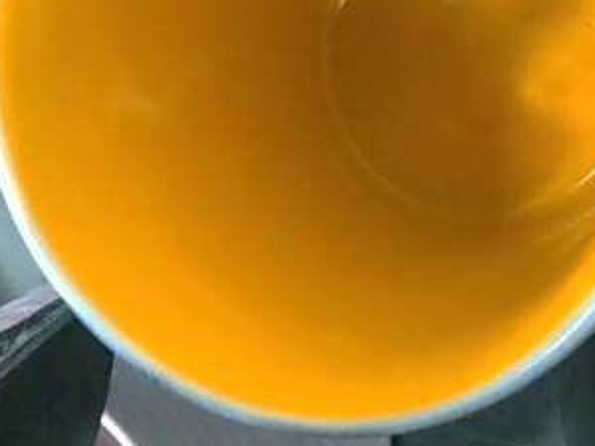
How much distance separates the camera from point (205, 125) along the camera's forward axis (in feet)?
0.44

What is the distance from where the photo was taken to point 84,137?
0.367 feet

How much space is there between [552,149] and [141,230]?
85mm

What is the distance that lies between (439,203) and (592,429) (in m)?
0.06

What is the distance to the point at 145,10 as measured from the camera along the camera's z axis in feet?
0.40

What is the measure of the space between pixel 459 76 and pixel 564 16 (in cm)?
2.3

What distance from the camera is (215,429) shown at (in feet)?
0.54

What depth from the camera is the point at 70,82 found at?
111 mm

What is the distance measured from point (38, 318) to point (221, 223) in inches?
1.16

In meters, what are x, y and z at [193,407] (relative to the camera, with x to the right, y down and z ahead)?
(-0.019, 0.035, 0.164)

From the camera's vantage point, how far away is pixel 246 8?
145mm

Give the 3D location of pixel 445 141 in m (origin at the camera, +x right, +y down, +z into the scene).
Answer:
(0.030, -0.016, 0.170)

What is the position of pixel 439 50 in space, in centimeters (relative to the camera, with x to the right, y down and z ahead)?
(2.8, -3.4, 16.7)

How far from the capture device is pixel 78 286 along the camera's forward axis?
10.0 centimetres

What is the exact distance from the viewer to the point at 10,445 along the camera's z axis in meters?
0.10

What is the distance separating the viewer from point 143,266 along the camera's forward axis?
11.0 centimetres
